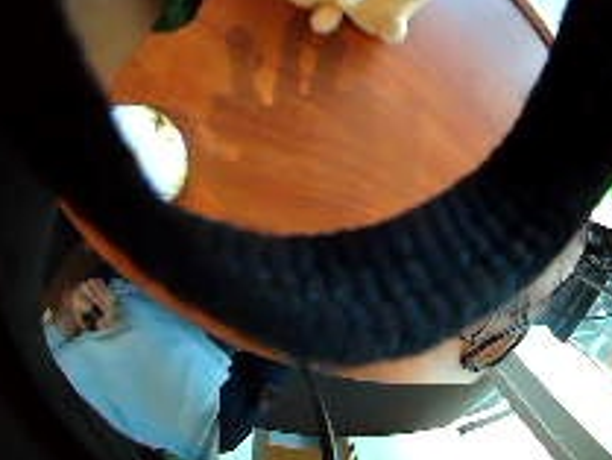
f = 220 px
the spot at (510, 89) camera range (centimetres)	14.6
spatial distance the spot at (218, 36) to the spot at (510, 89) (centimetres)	32.7
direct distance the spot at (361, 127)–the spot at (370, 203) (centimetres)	7.7
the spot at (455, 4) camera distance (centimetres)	11.1
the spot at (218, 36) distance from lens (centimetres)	14.9
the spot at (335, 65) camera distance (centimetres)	15.8
